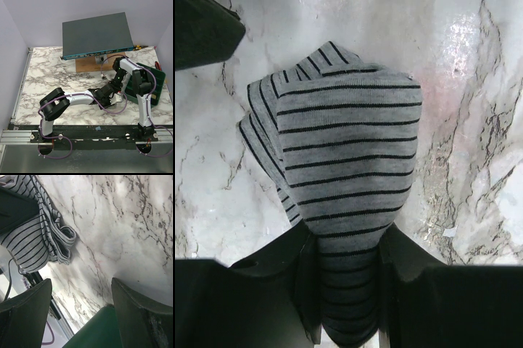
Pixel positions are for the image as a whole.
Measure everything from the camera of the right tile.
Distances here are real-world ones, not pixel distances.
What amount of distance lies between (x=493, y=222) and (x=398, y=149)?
9.1 centimetres

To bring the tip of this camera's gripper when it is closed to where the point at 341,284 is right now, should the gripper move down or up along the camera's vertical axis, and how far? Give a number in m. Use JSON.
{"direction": "down", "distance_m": 0.018}

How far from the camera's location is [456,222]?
0.500 feet

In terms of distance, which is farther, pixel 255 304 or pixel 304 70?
pixel 304 70

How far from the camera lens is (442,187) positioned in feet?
0.485

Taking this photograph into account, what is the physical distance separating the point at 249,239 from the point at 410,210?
0.093 m

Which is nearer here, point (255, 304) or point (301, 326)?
point (255, 304)

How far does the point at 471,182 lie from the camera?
0.146 meters

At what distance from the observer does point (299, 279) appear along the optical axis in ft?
0.230

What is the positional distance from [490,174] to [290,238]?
0.354 feet

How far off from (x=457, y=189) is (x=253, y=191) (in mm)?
109

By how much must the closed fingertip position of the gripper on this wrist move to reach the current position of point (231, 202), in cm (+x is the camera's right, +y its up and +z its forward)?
(-6.6, 0.5, 1.0)

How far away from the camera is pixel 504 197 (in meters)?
0.147

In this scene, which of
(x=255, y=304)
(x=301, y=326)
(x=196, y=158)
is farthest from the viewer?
(x=196, y=158)

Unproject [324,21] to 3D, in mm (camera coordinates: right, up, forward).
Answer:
(-11, 70, 132)

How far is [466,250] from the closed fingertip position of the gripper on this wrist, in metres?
0.069

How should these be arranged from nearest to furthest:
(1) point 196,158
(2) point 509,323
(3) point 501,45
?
(2) point 509,323, (3) point 501,45, (1) point 196,158

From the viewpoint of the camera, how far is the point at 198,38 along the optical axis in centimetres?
8.2

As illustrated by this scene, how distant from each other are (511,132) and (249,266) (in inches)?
5.25

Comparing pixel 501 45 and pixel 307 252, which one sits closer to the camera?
pixel 307 252

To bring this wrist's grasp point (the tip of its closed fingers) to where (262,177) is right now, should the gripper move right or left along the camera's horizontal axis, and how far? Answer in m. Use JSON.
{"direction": "left", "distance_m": 0.048}

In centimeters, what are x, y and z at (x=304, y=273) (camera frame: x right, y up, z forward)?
(-1.2, -2.6, 7.4)

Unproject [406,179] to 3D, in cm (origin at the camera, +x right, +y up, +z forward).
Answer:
(2.0, -0.2, 9.9)

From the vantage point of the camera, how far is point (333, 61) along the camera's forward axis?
13.0cm

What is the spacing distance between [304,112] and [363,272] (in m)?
0.058

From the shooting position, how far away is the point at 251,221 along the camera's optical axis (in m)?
0.161

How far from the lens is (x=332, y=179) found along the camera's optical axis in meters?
0.094
